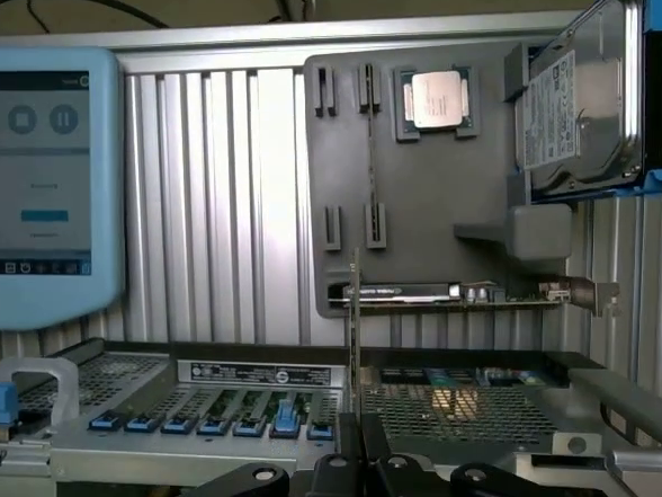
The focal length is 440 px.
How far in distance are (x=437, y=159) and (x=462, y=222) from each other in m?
0.06

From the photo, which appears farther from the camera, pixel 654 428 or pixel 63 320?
pixel 63 320

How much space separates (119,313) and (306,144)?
0.724 feet

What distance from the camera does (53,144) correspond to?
0.35 metres

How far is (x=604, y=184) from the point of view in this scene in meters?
0.24

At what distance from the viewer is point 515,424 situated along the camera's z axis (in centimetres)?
25.9

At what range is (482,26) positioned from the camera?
36.7 cm

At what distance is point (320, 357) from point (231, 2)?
1.17m

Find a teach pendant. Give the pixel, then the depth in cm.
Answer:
[35,188], 35.6 cm

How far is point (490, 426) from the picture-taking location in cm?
25.7

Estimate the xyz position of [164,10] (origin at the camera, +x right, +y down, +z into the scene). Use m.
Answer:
(-0.461, -0.659, 1.227)

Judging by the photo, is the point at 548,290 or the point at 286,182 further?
the point at 286,182

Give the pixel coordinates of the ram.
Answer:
[352, 322]

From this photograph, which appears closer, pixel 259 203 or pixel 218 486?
pixel 218 486

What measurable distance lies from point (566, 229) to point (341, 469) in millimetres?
188

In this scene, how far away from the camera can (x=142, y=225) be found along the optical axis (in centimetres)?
38.2

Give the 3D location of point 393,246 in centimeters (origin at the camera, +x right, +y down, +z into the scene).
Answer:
(5.2, -0.2, 36.9)

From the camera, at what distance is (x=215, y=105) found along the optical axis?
1.242ft

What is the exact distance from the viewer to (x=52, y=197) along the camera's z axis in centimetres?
35.5
